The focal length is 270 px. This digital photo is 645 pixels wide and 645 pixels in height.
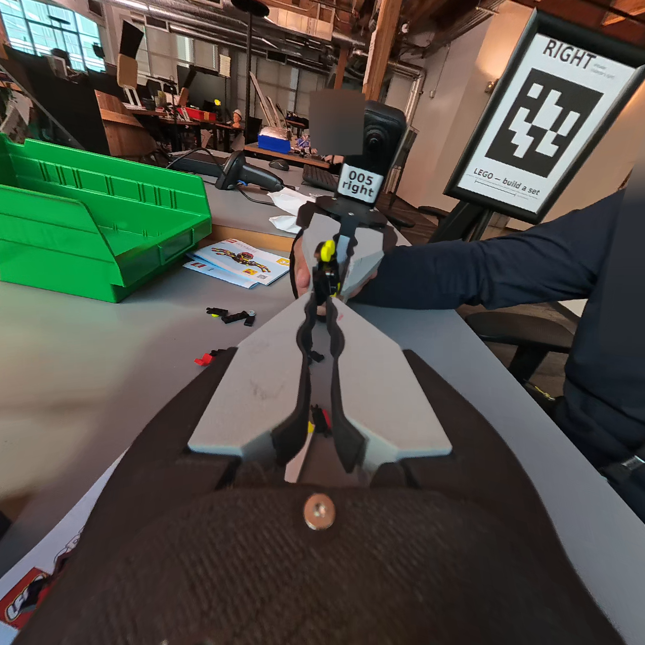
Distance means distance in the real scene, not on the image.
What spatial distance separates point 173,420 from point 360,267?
14.3 centimetres

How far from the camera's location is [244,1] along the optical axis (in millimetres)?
2842

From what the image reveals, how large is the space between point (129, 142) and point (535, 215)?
3.321 feet

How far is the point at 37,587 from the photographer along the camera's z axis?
0.11 m

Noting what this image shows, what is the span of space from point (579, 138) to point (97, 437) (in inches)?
35.37

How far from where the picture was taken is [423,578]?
4.2cm

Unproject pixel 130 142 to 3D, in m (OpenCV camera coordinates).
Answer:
(-0.501, -0.470, 0.705)

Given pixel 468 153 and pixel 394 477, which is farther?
pixel 468 153

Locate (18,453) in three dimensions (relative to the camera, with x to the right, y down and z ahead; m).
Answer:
(-0.172, 0.074, 0.153)

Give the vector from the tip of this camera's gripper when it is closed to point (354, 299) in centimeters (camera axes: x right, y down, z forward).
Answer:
(4.6, -1.8, 22.9)

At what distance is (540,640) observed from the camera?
0.121 feet

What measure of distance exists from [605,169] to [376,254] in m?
5.06

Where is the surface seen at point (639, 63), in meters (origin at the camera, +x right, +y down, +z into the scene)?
(0.576, -0.470, 0.491)

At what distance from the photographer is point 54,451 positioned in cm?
15.7

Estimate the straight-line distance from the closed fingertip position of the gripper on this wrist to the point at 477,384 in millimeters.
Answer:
223

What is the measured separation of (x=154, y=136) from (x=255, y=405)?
4.32 meters

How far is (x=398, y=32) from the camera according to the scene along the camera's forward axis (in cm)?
468.3

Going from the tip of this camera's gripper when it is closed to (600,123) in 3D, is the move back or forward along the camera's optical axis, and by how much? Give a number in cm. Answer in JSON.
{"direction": "forward", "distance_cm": 39.0}

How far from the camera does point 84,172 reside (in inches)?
15.27

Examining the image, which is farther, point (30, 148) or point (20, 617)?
point (30, 148)

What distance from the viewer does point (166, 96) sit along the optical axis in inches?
126.24

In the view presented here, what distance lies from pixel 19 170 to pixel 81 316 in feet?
1.10

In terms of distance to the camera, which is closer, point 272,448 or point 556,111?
point 272,448

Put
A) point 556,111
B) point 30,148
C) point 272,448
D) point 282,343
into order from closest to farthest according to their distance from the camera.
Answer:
1. point 272,448
2. point 282,343
3. point 30,148
4. point 556,111

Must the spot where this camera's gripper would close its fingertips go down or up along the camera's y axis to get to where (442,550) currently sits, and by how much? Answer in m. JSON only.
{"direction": "down", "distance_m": 0.053}

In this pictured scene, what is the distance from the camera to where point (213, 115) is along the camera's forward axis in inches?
184.01

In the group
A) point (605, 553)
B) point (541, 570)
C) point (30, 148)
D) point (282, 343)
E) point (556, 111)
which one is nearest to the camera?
point (541, 570)
